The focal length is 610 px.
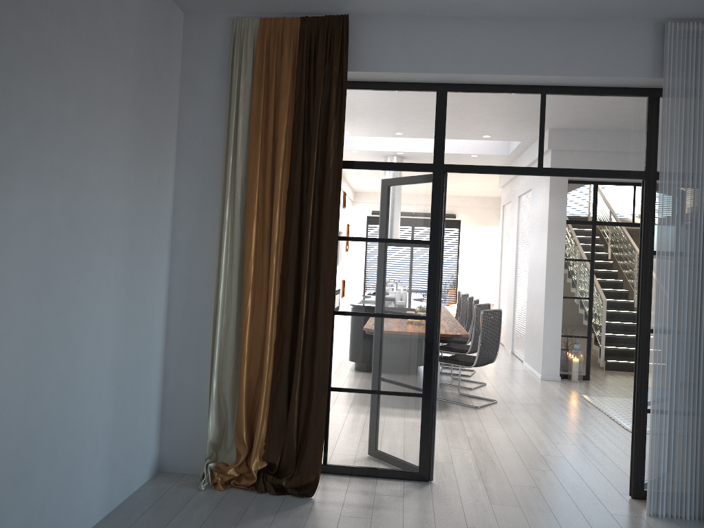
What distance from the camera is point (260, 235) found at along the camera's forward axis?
3963 millimetres

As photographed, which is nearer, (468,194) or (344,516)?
(344,516)

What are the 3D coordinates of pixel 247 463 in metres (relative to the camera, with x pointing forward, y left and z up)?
(3.87, 0.66, -1.37)

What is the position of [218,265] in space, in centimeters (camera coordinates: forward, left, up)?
(399, 87, -11)

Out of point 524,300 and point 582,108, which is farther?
point 524,300

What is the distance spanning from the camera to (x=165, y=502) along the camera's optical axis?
3.56 meters

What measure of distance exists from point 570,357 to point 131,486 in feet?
20.2

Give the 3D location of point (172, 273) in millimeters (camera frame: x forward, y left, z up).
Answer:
(4078, 1198, -169)

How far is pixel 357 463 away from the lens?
415 cm

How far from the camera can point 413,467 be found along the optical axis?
4.12 meters

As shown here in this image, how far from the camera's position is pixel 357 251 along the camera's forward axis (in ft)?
13.7

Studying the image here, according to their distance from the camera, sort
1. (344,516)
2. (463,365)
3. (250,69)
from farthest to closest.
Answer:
(463,365) > (250,69) > (344,516)

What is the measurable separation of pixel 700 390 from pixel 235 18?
149 inches

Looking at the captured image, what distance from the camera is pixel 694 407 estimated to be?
3.72 meters

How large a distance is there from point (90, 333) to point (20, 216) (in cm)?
82

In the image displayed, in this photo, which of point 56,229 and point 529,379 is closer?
point 56,229

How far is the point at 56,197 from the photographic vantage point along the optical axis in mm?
2736

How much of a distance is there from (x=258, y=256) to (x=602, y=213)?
592 cm

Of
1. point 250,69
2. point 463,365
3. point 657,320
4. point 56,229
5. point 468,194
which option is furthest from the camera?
point 468,194

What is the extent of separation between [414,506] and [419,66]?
9.05 ft

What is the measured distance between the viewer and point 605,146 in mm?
4057

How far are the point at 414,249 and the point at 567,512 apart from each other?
1881mm

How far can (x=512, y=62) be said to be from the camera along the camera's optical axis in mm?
3911
